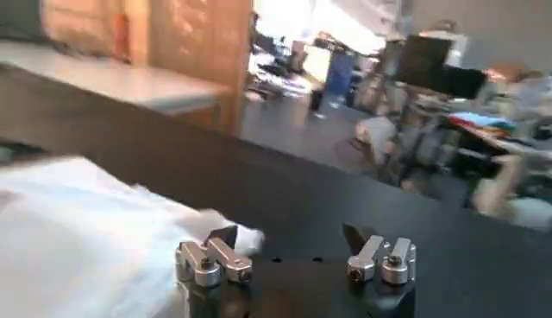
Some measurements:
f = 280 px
Camera-wise, pixel (107, 299) or pixel (155, 240), which is closer? Pixel (107, 299).
Give me the depth of the shirt at (78, 233). About 0.264 m.
Distance of pixel (181, 104) from camera < 1.9 m? Yes or no? Yes.
Tell me if pixel (429, 253) is beyond 0.2 m from the camera. Yes or no? Yes.
Depth to pixel (490, 54), please. About 6.367 m.
